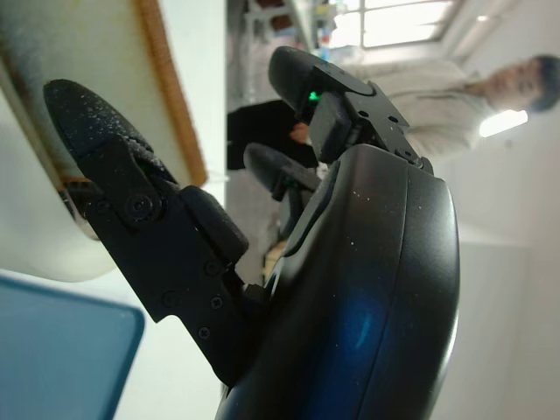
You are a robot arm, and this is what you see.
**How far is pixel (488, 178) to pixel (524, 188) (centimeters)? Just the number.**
42.5

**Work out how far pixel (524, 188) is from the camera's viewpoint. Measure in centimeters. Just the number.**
239.0

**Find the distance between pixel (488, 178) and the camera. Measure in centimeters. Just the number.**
279.2

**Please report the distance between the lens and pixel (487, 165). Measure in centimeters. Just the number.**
278.8

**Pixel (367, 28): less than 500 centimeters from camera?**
yes

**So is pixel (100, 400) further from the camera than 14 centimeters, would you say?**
yes

